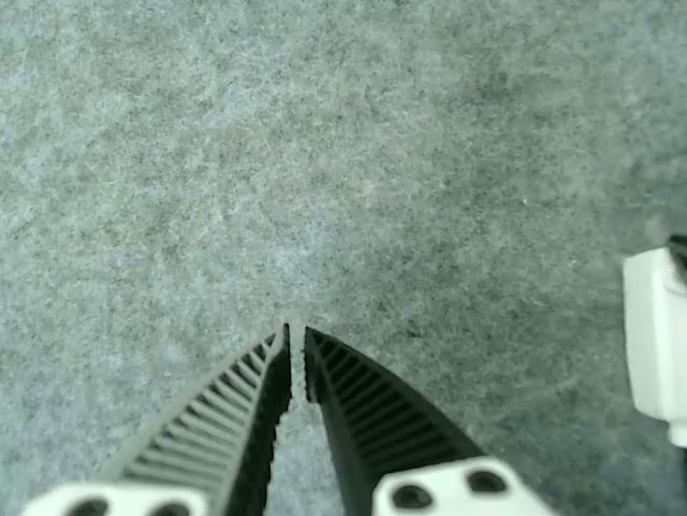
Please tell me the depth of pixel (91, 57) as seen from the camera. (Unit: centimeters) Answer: approx. 17.3 centimeters
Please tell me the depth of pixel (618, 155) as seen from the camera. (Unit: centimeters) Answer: approx. 14.9 centimeters
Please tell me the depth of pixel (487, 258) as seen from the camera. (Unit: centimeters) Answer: approx. 14.8 centimeters
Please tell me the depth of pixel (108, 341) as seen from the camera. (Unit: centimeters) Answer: approx. 15.8 centimeters
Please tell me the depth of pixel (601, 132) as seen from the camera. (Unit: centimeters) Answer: approx. 15.0 centimeters
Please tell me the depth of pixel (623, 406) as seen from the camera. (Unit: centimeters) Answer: approx. 13.9 centimeters
